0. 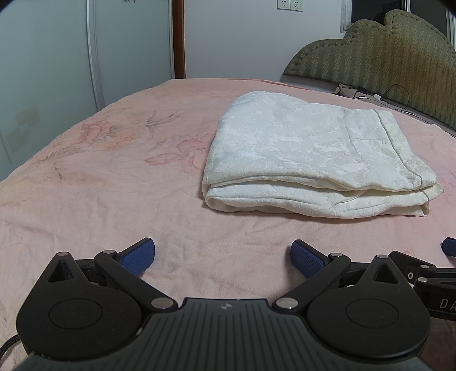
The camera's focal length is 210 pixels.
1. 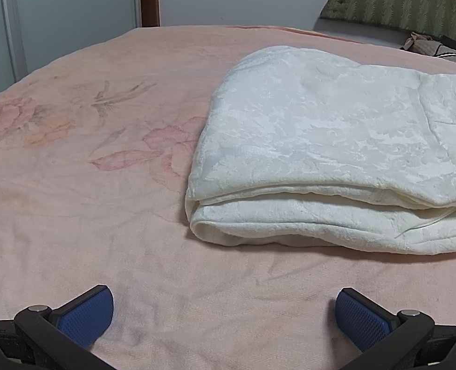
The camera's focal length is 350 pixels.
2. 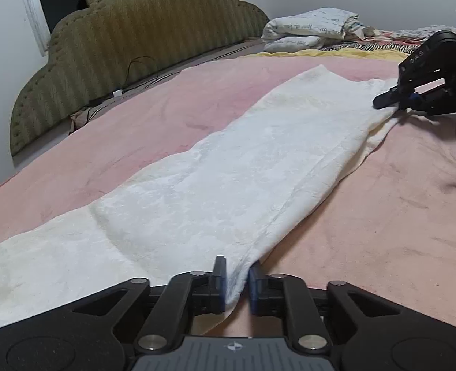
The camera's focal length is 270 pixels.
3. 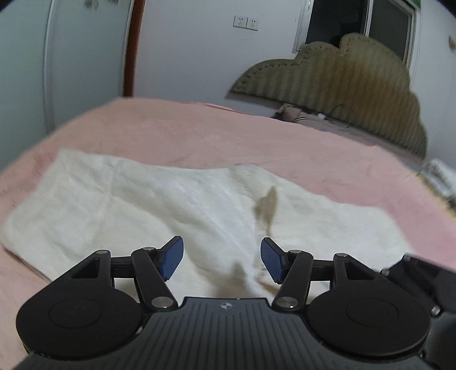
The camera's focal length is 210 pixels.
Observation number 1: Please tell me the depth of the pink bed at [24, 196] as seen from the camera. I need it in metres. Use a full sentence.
The estimated depth of the pink bed at [24, 196] from the camera is 0.286 m.
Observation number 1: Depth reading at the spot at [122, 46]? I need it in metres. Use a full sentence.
The depth of the spot at [122, 46] is 0.613 m.
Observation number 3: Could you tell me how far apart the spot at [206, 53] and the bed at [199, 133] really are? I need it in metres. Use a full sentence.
From the spot at [206, 53] to the bed at [199, 133] it is 1.079 m.
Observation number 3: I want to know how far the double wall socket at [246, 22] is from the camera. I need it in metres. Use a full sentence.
The scene depth at the double wall socket at [246, 22] is 1.099 m.
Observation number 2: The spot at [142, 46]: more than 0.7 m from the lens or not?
Yes
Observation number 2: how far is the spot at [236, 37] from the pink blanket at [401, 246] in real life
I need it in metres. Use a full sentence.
The real-world distance between the pink blanket at [401, 246] and the spot at [236, 37] is approximately 1.922 m.
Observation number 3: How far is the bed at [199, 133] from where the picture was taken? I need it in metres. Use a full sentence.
The bed at [199, 133] appears at a camera distance of 0.499 m.
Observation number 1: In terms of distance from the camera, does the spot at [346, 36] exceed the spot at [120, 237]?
Yes
